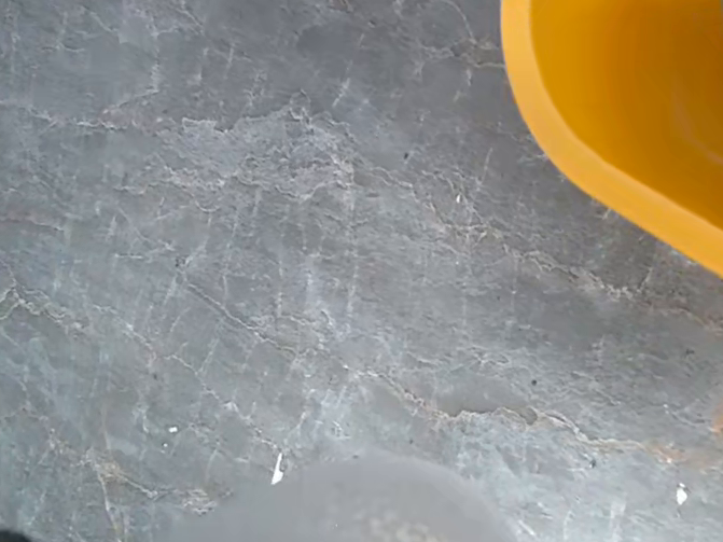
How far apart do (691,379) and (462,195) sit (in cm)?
10.3

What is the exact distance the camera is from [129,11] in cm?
38.1

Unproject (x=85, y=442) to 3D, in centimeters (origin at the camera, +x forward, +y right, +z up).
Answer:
(37.4, -12.1, -7.6)

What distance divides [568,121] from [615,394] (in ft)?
0.32

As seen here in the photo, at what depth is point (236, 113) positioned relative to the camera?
0.33 m

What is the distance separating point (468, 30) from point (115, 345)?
21.0 cm

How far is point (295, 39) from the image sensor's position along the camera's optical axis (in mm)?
318

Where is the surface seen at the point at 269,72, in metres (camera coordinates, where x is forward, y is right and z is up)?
(0.326, -0.033, 0.075)

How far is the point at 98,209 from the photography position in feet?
1.25

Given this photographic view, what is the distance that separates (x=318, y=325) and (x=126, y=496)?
127 millimetres

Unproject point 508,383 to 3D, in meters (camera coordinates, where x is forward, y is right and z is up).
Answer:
(0.246, 0.052, -0.037)

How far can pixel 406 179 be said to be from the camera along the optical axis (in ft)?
0.92

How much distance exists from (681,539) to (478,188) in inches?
5.19

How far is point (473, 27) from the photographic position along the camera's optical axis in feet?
0.88

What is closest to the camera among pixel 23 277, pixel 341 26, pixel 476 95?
pixel 476 95

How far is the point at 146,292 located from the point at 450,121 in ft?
0.54

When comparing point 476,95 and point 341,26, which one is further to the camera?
point 341,26

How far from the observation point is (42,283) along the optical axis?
40.2 centimetres

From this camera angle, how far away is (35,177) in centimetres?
41.2

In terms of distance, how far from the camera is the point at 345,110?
0.30 metres

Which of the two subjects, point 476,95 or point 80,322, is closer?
point 476,95

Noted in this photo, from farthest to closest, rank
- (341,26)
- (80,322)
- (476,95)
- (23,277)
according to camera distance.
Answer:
1. (23,277)
2. (80,322)
3. (341,26)
4. (476,95)
